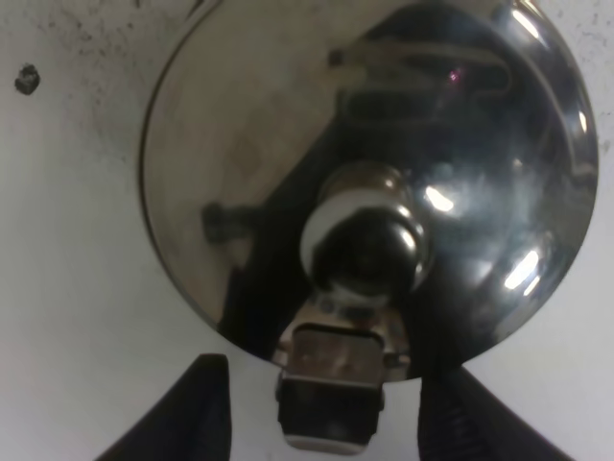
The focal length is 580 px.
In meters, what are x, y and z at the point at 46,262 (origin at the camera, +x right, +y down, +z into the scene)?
(-0.087, 0.012, 0.199)

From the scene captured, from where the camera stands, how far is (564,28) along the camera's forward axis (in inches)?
6.42

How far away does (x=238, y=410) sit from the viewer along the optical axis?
0.707 ft

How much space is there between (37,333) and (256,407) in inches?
3.23

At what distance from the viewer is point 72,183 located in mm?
188

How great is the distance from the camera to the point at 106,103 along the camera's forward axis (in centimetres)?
17.8

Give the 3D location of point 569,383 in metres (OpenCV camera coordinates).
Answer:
(0.091, 0.054, 0.203)

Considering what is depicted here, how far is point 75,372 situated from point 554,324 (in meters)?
0.17

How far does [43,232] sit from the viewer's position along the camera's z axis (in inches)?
7.68

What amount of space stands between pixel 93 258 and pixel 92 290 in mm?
12

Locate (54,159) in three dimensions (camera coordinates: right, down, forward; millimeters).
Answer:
(-79, -21, 186)

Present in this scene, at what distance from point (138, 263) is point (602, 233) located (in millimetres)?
149

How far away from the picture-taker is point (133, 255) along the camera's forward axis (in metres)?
0.20

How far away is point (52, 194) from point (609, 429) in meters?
0.21

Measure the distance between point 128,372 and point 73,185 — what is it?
0.07 m

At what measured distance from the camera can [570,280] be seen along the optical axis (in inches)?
7.48

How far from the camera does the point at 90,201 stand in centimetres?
19.0

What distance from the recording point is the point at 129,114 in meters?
0.18
